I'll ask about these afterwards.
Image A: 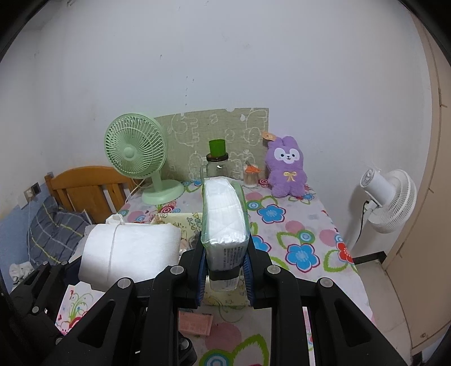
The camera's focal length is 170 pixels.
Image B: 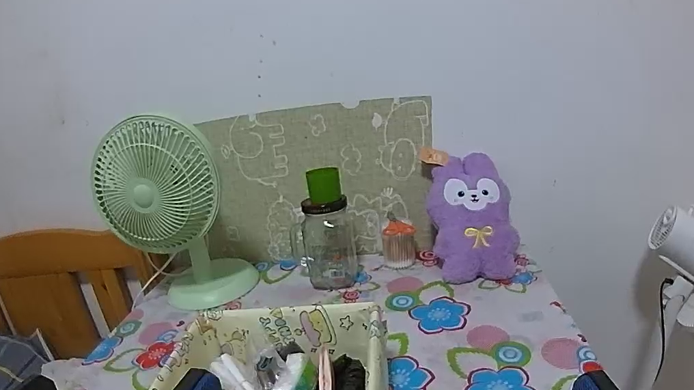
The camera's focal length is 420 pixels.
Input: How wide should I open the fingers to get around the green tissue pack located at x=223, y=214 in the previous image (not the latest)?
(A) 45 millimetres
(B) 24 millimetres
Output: (B) 24 millimetres
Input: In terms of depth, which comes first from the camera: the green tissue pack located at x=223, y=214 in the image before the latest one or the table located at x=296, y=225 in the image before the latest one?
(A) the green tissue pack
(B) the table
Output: (A) the green tissue pack
